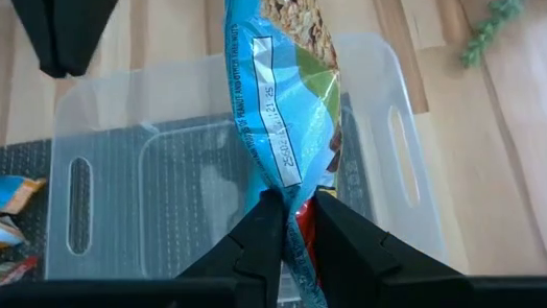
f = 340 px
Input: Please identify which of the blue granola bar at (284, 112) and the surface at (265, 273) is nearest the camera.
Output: the surface at (265, 273)
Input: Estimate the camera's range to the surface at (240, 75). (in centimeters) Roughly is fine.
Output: approximately 10 cm
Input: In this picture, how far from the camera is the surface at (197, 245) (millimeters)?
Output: approximately 246 mm
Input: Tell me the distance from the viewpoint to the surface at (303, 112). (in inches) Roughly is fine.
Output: approximately 4 in
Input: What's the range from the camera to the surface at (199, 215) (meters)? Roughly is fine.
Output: approximately 0.25 m
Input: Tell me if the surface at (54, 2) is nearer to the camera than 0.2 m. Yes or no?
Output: yes
